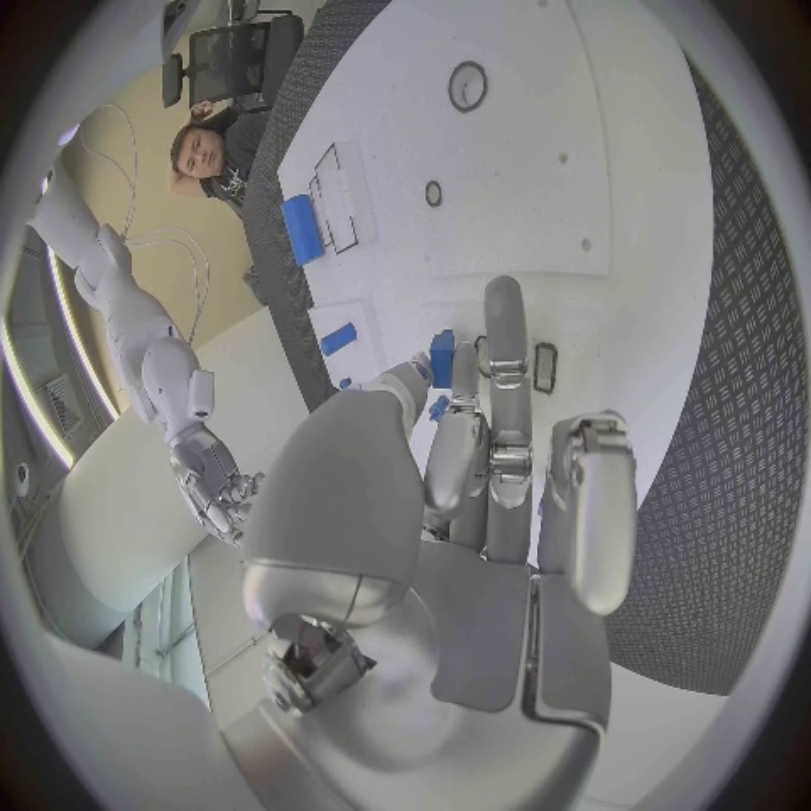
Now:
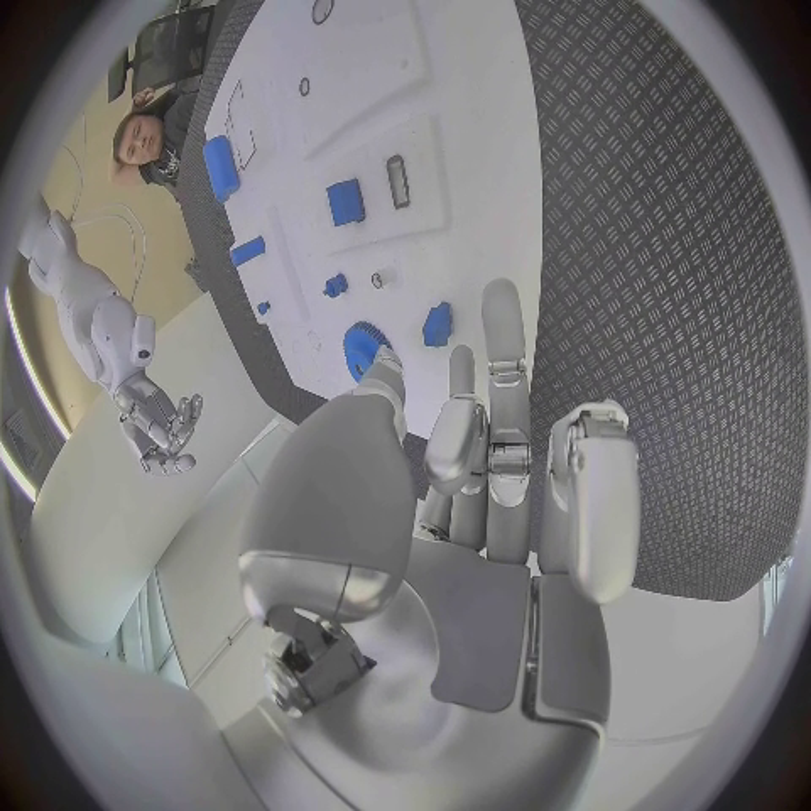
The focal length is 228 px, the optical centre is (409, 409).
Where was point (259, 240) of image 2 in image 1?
[349, 328]
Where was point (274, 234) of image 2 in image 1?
[369, 328]
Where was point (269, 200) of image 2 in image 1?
[363, 287]
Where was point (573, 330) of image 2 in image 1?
[658, 519]
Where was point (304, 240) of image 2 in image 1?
[407, 350]
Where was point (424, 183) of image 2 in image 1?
[572, 379]
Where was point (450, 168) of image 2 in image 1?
[601, 376]
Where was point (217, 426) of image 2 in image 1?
[264, 436]
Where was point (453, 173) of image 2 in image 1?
[603, 382]
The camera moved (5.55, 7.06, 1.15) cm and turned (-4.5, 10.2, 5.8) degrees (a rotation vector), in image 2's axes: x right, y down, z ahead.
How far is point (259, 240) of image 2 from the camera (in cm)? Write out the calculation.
Match in image 1: (349, 328)
Lens distortion: too large to triangulate
Depth ≈ 18.7 cm
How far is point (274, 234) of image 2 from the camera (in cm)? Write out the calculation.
Match in image 1: (369, 328)
Lens distortion: too large to triangulate
Depth ≈ 18.0 cm
